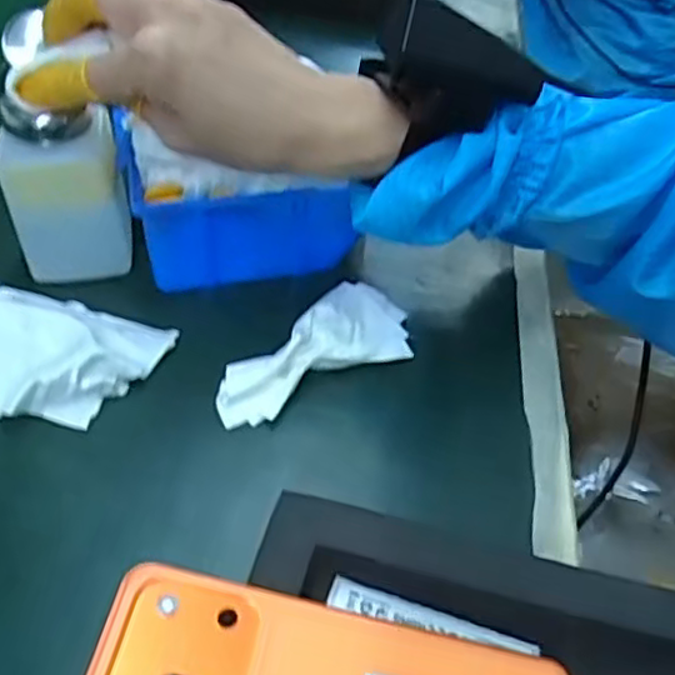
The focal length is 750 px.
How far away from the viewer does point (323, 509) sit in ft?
1.01

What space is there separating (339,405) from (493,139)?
14.6 centimetres

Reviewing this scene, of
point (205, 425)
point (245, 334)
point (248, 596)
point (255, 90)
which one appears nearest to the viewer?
point (248, 596)

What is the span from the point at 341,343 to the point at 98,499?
0.445ft

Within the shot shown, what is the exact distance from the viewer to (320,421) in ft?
1.20

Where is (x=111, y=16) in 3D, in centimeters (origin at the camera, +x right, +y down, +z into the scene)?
(-9.3, -13.4, 31.6)

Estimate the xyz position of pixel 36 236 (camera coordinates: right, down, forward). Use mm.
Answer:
(-148, -51, 386)

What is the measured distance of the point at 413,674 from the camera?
0.27m

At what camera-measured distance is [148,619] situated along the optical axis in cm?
25.6

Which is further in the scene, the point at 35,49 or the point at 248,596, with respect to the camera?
the point at 35,49

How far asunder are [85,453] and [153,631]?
117 millimetres

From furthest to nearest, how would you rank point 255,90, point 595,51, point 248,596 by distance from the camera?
point 595,51
point 255,90
point 248,596

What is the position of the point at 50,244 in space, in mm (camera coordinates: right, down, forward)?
(-144, -48, 392)

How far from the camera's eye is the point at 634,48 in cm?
89.9

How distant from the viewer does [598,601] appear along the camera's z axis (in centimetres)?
28.4

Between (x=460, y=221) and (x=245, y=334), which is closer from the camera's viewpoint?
(x=460, y=221)

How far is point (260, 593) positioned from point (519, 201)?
206 millimetres

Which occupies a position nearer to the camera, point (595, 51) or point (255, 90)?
point (255, 90)

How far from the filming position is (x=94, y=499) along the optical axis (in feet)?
1.10

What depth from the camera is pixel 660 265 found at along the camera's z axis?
34.7 cm

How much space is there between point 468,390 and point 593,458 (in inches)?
20.97

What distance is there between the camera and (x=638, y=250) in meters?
0.35

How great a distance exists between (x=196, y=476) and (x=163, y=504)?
1.8 cm
